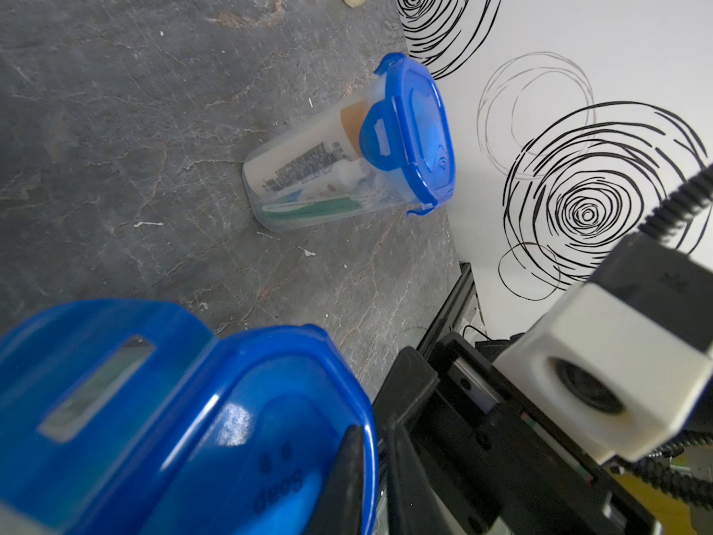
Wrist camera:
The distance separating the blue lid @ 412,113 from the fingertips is 5.9in.
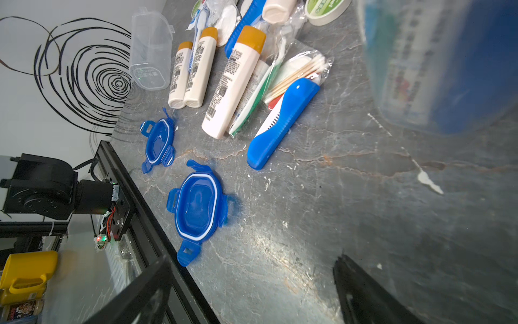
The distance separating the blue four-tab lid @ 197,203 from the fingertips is 6.4in.
